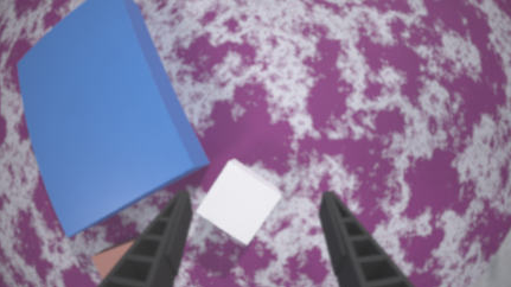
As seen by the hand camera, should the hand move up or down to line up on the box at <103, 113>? Up
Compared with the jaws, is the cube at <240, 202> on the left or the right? Left
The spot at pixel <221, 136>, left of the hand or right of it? Left
